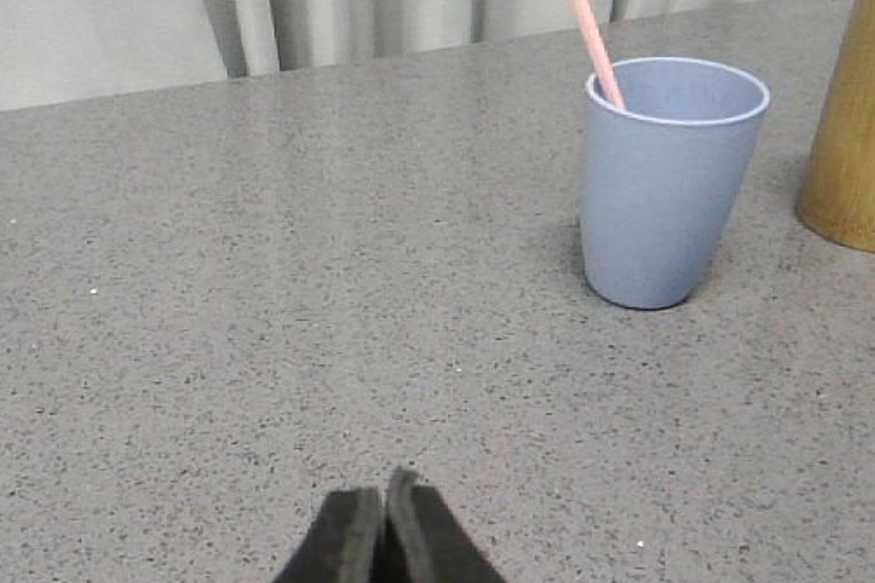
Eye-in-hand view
- Tell me the width of the blue cup near x=665, y=160 in the real world. (in meters) Digits only.
= 0.068
- real length of the blue cup near x=665, y=160? (in meters) Digits only.
= 0.118
- In this picture, how far from the camera is the blue cup near x=665, y=160? (in meters) Digits only.
= 0.366
- how far is it the bamboo holder near x=867, y=198 to the blue cup near x=665, y=160
(in meters) Digits only.
= 0.156
